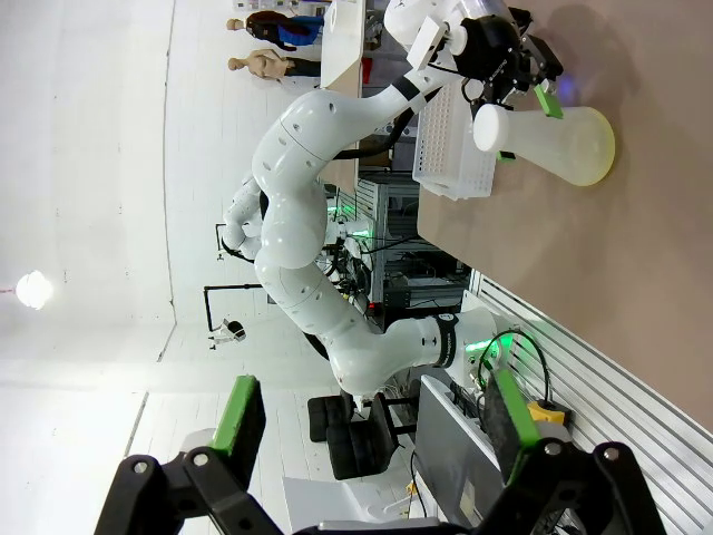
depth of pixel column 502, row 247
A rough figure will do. about 67 cm
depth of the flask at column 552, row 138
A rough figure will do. about 40 cm
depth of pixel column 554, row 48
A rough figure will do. about 48 cm
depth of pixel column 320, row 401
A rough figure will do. about 333 cm
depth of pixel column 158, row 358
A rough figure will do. about 411 cm
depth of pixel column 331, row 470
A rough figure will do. about 286 cm
